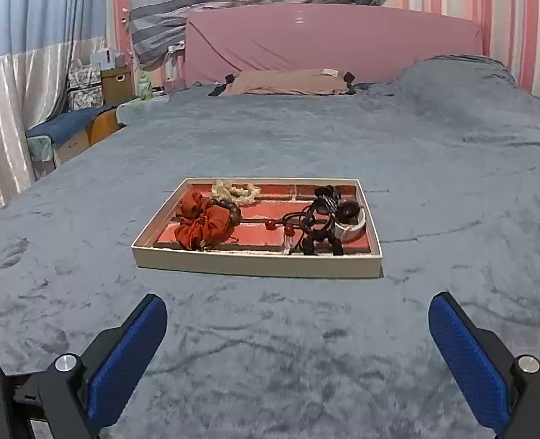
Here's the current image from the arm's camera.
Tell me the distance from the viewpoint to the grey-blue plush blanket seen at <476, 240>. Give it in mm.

Approx. 426 millimetres.

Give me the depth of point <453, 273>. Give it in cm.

Approx. 37.4 centimetres.

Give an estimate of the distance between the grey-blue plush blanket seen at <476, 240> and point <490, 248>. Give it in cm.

Approx. 3.1 centimetres.

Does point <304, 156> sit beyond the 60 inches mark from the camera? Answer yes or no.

No.

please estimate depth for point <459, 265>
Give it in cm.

Approx. 38.5 centimetres.

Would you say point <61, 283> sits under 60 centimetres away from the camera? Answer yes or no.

Yes.

